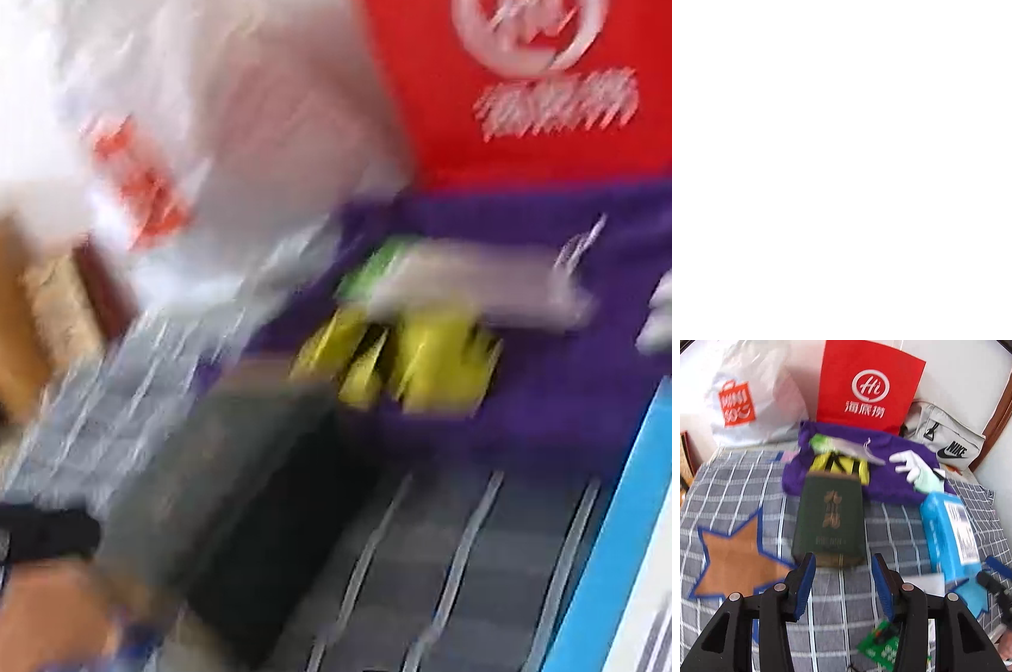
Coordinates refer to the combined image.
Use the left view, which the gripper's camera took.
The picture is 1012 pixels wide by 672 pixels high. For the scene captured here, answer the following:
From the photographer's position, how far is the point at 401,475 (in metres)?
0.327

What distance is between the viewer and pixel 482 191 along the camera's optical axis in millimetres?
468

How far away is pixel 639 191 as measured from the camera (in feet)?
1.311

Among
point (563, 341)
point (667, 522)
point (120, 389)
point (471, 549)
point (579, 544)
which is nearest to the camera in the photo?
point (667, 522)

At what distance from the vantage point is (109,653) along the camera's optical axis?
0.320 metres

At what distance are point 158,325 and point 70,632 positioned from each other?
0.958ft

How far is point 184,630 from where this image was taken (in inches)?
10.34

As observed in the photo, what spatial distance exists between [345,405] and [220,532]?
78mm

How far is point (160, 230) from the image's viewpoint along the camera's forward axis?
521 millimetres

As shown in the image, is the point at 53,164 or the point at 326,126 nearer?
the point at 326,126

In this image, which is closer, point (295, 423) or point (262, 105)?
point (295, 423)

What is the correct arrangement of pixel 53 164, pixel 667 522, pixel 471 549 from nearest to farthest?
1. pixel 667 522
2. pixel 471 549
3. pixel 53 164

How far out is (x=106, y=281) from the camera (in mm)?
953

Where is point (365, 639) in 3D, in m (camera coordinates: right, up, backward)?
(0.007, -0.113, -0.262)

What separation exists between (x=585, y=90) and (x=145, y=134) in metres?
0.275

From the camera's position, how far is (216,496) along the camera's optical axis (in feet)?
0.895

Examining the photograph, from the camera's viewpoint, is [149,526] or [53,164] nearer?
[149,526]

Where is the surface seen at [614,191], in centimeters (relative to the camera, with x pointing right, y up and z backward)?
(15.8, 9.0, -41.0)

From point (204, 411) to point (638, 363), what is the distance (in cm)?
19.7

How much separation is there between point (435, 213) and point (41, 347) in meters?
0.745

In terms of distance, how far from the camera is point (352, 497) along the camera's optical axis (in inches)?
12.39

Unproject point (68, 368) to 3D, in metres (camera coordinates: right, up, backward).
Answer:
(-0.390, -0.026, -1.014)

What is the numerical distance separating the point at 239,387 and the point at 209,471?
5.5cm
